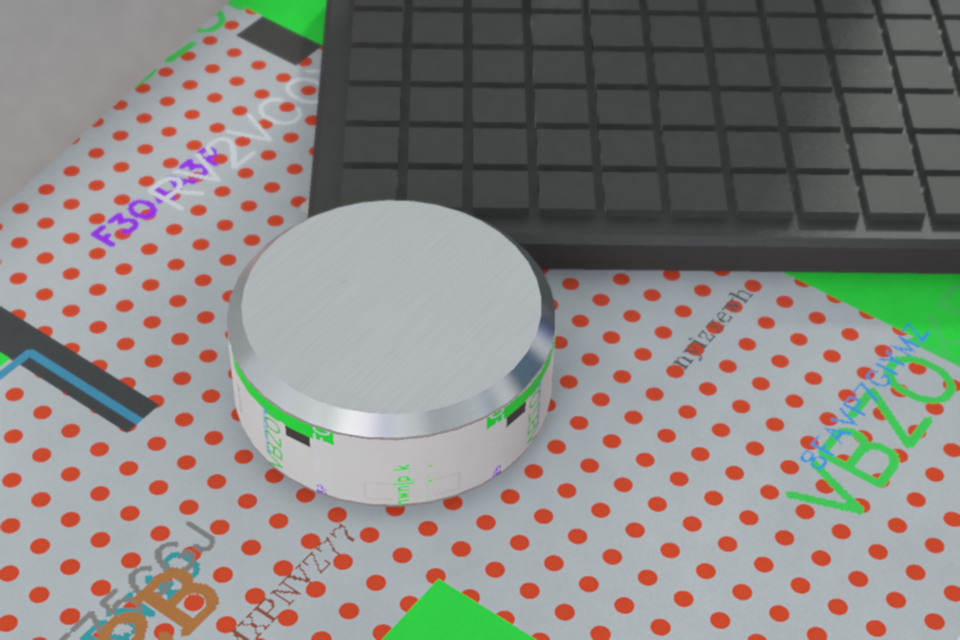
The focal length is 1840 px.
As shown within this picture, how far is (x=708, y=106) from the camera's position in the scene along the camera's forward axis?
0.56 metres

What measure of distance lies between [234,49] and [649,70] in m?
0.14

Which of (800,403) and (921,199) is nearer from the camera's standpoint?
(800,403)

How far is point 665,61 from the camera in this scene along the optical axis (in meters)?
0.57

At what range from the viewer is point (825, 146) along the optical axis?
546 mm

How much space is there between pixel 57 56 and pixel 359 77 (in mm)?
91

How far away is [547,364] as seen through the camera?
469mm

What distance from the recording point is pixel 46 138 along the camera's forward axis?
55.2cm

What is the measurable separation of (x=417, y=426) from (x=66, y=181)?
6.59 inches

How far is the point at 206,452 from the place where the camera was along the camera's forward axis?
481 millimetres

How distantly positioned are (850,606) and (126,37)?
282mm

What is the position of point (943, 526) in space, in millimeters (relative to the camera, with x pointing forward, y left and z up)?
(470, -119, -53)

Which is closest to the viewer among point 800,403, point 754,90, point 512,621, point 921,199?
point 512,621

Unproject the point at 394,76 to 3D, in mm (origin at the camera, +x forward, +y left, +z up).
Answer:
(565, 26, 75)

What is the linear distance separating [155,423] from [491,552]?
0.322 ft

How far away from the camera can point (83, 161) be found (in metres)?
0.56

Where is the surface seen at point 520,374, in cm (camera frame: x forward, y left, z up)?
(45.8, -1.0, -1.4)

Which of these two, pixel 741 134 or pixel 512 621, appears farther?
pixel 741 134

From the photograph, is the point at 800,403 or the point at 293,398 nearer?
the point at 293,398

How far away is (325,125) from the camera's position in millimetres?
552

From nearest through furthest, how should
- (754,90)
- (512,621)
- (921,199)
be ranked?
(512,621), (921,199), (754,90)

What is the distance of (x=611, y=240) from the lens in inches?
20.55

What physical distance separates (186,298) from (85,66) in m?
0.09
